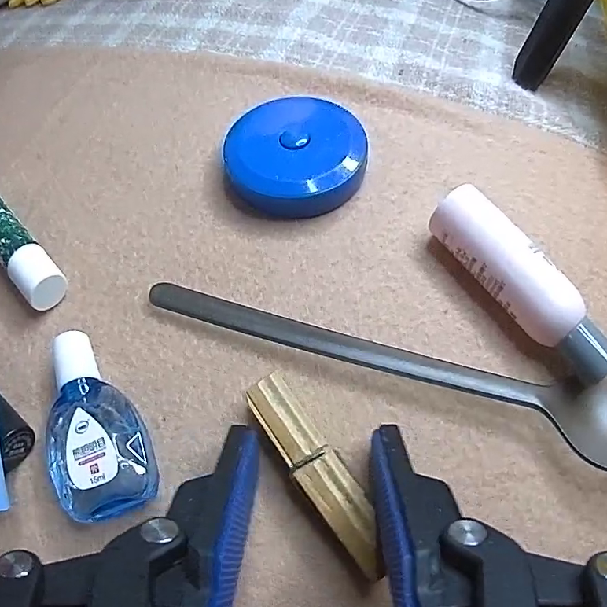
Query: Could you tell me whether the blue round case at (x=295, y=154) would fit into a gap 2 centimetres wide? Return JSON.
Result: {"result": false}
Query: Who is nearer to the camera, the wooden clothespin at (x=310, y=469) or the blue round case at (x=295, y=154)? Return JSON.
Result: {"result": "wooden clothespin"}
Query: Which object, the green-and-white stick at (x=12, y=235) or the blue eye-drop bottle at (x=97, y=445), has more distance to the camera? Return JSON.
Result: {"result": "green-and-white stick"}
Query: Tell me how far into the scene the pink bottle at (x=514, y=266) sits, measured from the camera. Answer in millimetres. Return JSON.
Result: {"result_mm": 129}
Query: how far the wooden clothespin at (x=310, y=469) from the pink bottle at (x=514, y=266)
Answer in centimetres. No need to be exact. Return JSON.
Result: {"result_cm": 8}
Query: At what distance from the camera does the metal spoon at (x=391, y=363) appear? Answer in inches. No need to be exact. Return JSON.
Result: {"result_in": 5}
